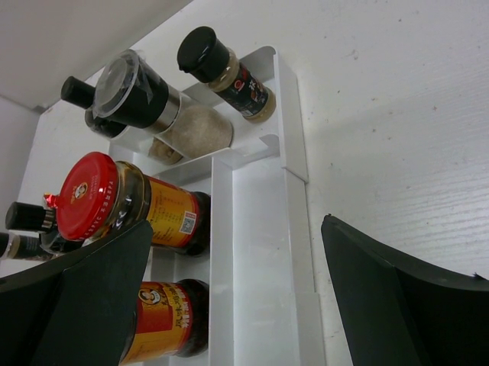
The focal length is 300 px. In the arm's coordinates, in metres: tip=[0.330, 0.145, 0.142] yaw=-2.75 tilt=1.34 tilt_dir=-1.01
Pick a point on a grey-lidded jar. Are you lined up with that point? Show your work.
Grey-lidded jar: at (133, 97)
Spot straight below the gripper: (327, 258)
Offset right in the picture ≈ -0.098 m
Offset up in the picture ≈ 0.124 m
Picture right, in the arm's axes = (cos(yaw), sin(yaw)) = (cos(-2.75), sin(-2.75)) = (-0.924, -0.382)
Picture up, in the arm's axes = (-sin(yaw), cos(yaw)) = (0.382, -0.924)
Move = offset right · picture right + offset up · picture up = -0.098 · (-0.924, -0.382) + 0.124 · (0.382, -0.924) = (0.138, -0.077) m
Target = tip + move = (0.330, 0.145) + (0.138, -0.077) = (0.468, 0.068) m
Distance to move = √(0.138² + (-0.077)²) = 0.158 m
Lined up (within 0.02 m)? 0.158 ≥ 0.02, so no
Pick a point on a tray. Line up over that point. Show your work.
Tray: at (257, 268)
Spot straight below the gripper: (327, 258)
Offset right in the picture ≈ -0.064 m
Offset up in the picture ≈ -0.002 m
Picture right, in the arm's axes = (cos(yaw), sin(yaw)) = (cos(-2.75), sin(-2.75)) = (-0.924, -0.382)
Picture up, in the arm's axes = (-sin(yaw), cos(yaw)) = (0.382, -0.924)
Move = offset right · picture right + offset up · picture up = -0.064 · (-0.924, -0.382) + (-0.002) · (0.382, -0.924) = (0.058, 0.026) m
Target = tip + move = (0.330, 0.145) + (0.058, 0.026) = (0.388, 0.171) m
Distance to move = √(0.058² + 0.026²) = 0.064 m
Lined up before moving (within 0.02 m)? 0.064 ≥ 0.02, so no
